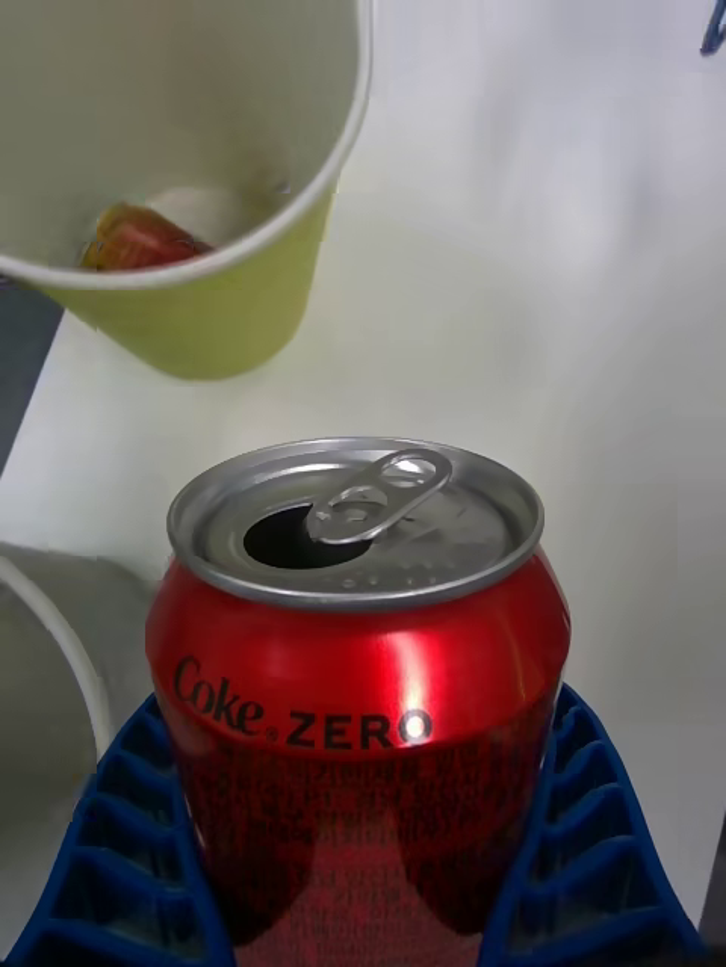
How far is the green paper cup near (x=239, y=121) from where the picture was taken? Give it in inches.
15.5 inches

